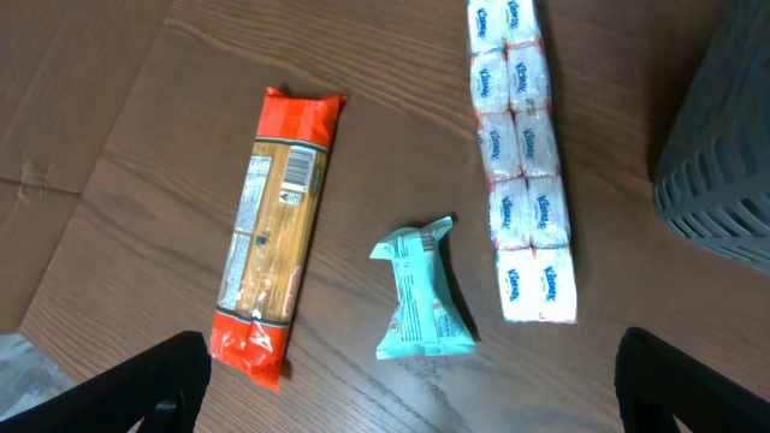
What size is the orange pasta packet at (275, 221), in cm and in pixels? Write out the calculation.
Real span ≈ 27.5 cm
Edge pixels: (241, 369), (304, 99)
Apparent span = √((304 − 241)² + (369 − 99)²) = 277 px
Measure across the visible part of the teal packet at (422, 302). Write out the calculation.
Real span ≈ 11.1 cm
Edge pixels: (418, 229), (426, 355)
Apparent span = √((426 − 418)² + (355 − 229)²) = 126 px
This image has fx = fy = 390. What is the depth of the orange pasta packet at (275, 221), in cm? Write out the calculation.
Distance = focal length × real span / apparent span = 390 × 27.5 / 277 = 38.7 cm
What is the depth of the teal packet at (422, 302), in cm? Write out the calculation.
Distance = focal length × real span / apparent span = 390 × 11.1 / 126 = 34.4 cm
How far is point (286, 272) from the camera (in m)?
0.388
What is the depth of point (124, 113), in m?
0.512
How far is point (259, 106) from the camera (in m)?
0.454
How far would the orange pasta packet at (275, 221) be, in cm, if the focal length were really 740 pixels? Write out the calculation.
Distance = focal length × real span / apparent span = 740 × 27.5 / 277 = 73.5 cm
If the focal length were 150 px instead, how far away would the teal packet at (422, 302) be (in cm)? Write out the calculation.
Distance = focal length × real span / apparent span = 150 × 11.1 / 126 = 13.2 cm
